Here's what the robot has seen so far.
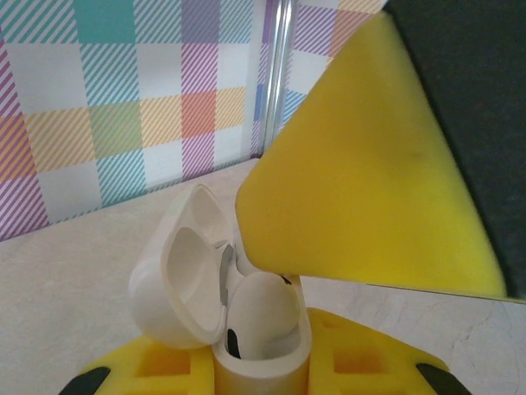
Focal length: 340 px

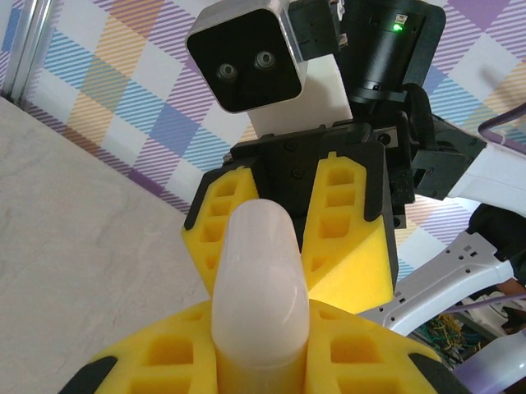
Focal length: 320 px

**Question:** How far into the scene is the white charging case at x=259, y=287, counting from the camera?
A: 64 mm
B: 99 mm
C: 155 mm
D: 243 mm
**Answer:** A: 64 mm

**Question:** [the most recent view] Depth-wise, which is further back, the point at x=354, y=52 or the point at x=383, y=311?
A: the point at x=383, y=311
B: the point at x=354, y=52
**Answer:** A: the point at x=383, y=311

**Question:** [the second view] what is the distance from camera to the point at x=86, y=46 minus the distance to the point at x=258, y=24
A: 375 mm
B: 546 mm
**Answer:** B: 546 mm

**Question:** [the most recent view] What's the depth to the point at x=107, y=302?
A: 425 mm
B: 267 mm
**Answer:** A: 425 mm

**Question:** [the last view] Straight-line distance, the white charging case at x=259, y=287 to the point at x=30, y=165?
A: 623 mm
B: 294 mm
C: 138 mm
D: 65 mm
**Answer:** A: 623 mm

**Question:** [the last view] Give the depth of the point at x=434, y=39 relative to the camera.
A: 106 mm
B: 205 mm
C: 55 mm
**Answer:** B: 205 mm

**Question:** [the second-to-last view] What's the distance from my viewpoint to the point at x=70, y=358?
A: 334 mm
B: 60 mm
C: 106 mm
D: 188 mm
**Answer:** A: 334 mm

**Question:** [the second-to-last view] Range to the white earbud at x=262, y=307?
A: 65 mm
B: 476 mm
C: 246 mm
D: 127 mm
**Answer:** A: 65 mm

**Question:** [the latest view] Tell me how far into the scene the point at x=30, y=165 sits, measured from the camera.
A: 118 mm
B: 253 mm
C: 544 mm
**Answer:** C: 544 mm

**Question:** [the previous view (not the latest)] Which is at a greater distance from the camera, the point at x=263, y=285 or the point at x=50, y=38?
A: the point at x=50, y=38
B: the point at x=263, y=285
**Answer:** A: the point at x=50, y=38

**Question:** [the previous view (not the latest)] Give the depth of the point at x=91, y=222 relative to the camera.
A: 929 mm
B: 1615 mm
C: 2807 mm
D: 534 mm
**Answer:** D: 534 mm

